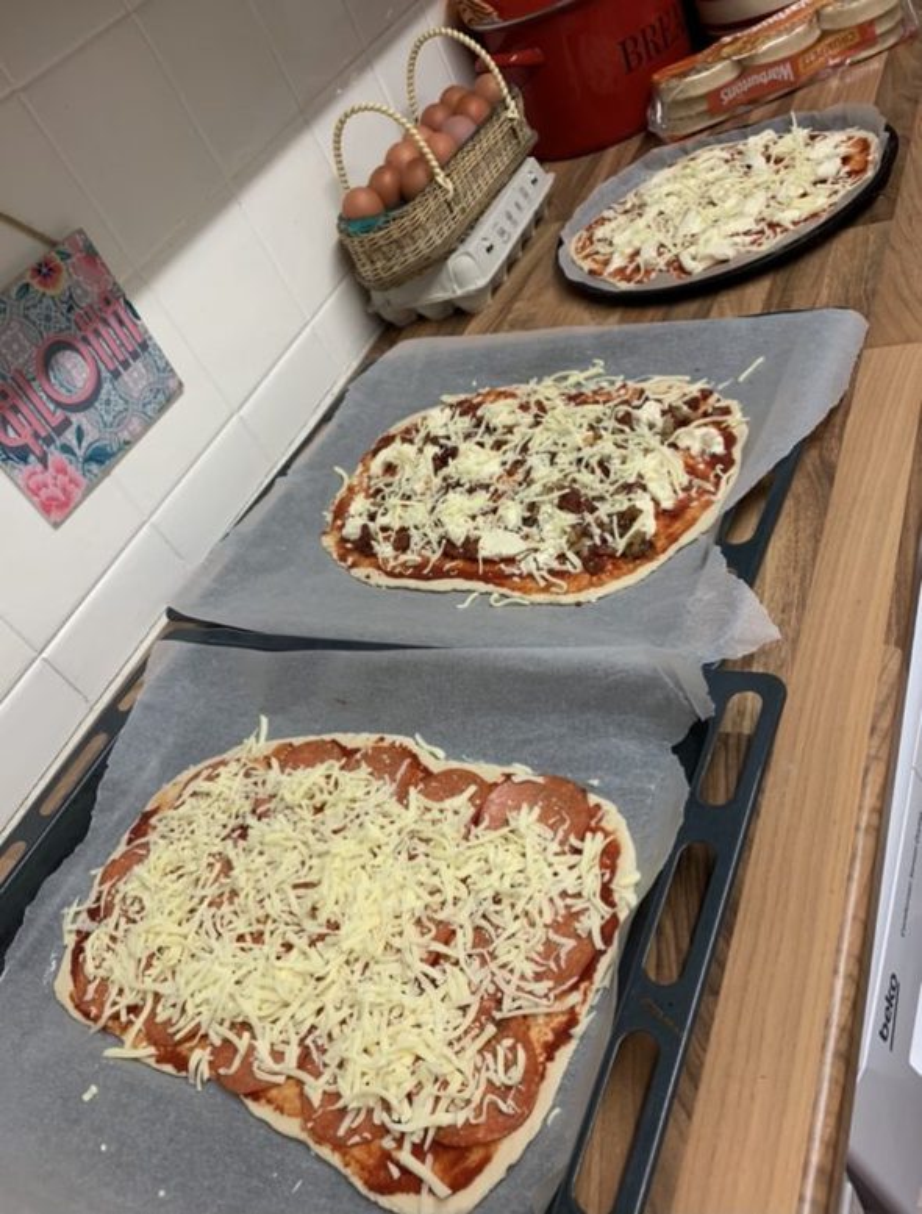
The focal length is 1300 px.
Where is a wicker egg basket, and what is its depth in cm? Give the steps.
Location: (446, 189)
Edges: (371, 286), (499, 71)
Apparent span = sqrt((499 - 371)**2 + (286 - 71)**2) = 250 px
Physical span ~ 23.9 cm
Distance = focal length * physical span / apparent span = 1300 * 23.9 / 250 = 124.3 cm
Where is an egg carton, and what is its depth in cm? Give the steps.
Location: (474, 255)
Edges: (399, 325), (552, 180)
Apparent span = sqrt((552 - 399)**2 + (325 - 180)**2) = 211 px
Physical span ~ 20.8 cm
Distance = focal length * physical span / apparent span = 1300 * 20.8 / 211 = 128.2 cm
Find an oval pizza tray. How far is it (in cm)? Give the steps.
Location: (743, 263)
Edges: (561, 269), (899, 144)
Apparent span = sqrt((899 - 561)**2 + (269 - 144)**2) = 360 px
Physical span ~ 32.6 cm
Distance = focal length * physical span / apparent span = 1300 * 32.6 / 360 = 117.7 cm
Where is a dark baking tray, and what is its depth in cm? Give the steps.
Location: (764, 260)
Edges: (593, 297), (889, 175)
Apparent span = sqrt((889 - 593)**2 + (297 - 175)**2) = 320 px
Physical span ~ 28.2 cm
Distance = focal length * physical span / apparent span = 1300 * 28.2 / 320 = 114.6 cm
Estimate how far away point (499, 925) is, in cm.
85.6
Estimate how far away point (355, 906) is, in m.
0.881
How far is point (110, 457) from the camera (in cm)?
106.4
